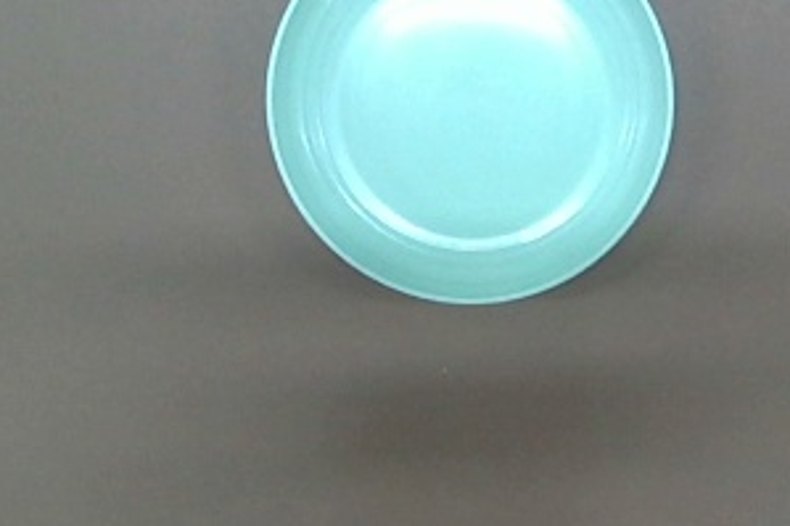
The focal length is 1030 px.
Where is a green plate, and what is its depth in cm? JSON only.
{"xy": [471, 75], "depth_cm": 51.5}
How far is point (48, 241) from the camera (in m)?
0.527
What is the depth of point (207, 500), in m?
0.550
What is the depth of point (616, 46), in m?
0.509
